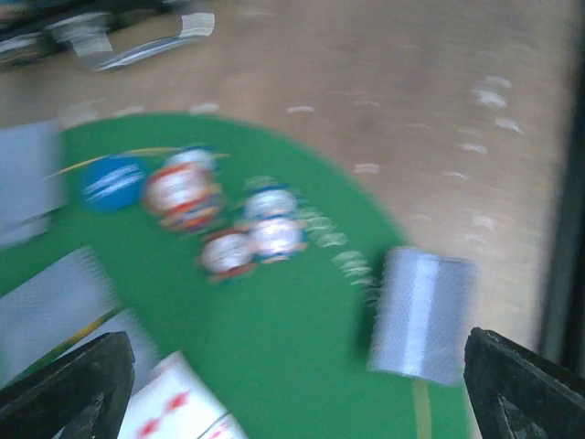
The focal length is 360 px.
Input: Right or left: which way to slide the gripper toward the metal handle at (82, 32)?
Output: left
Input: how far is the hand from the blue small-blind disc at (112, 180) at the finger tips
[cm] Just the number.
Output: 25.9
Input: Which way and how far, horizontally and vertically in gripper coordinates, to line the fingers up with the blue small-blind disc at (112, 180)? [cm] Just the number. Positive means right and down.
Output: -15.2, 2.0
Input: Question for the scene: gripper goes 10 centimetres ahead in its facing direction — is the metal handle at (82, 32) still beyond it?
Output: Yes
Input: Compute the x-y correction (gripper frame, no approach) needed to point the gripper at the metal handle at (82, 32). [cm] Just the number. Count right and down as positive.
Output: -18.6, -9.2
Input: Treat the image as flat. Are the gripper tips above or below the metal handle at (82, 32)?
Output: Below
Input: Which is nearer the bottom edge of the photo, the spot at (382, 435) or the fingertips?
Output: The spot at (382, 435)
